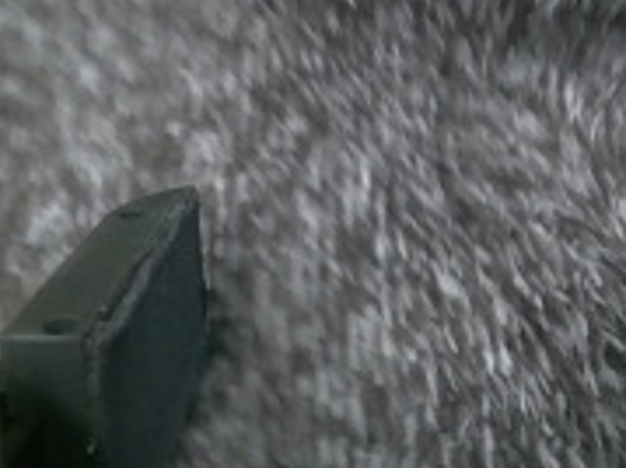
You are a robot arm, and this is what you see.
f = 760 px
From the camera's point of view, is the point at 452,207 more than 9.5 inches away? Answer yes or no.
no
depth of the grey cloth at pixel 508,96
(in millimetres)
approx. 111 millimetres
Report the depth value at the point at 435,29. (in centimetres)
approx. 11.6 centimetres
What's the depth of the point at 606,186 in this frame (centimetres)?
approx. 10.1 centimetres
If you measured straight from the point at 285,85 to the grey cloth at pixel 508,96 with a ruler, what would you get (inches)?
approx. 1.3 inches
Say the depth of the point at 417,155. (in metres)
approx. 0.104 metres
